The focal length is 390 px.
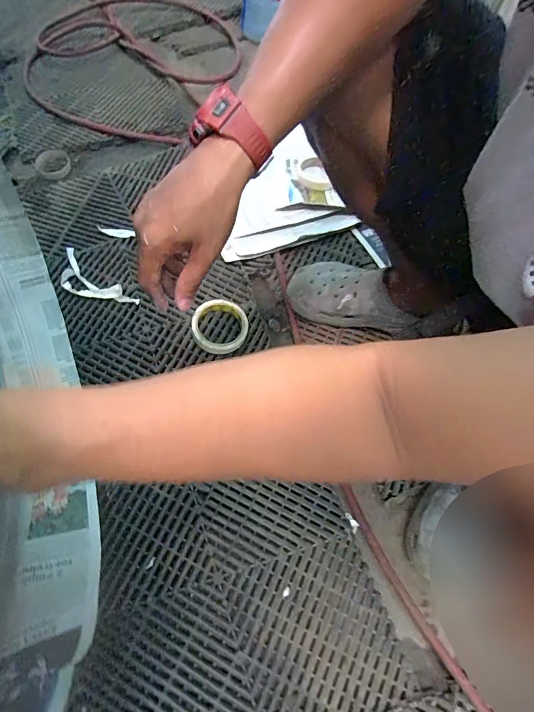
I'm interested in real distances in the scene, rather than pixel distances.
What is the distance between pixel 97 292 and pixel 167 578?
18.71 inches

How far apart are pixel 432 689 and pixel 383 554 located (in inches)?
5.98

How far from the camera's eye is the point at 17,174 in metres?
0.810

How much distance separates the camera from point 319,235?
2.672 feet

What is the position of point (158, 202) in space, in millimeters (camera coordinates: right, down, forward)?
(-104, -136, 349)

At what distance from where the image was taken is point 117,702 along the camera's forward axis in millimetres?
422

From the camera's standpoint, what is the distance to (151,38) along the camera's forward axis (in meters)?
1.114

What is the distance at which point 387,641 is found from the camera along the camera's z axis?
521 mm

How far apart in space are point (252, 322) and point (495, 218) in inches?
16.33

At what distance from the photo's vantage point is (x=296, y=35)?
0.345m

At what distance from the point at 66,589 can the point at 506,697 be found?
0.539m

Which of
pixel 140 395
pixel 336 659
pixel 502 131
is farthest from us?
pixel 336 659

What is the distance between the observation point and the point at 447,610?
548mm

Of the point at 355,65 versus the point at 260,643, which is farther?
the point at 260,643

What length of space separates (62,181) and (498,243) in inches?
32.66

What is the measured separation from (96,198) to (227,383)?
0.749 metres

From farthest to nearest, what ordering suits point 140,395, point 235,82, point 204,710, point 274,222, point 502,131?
1. point 235,82
2. point 274,222
3. point 204,710
4. point 502,131
5. point 140,395

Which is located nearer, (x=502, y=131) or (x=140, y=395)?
(x=140, y=395)

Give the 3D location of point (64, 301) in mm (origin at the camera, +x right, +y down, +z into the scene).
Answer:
(-373, -95, 652)

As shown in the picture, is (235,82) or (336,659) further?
(235,82)

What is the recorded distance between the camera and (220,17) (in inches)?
46.26

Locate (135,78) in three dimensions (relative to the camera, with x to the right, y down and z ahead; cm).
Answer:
(-35.8, -70.9, 100.7)

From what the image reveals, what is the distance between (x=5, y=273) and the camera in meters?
0.413
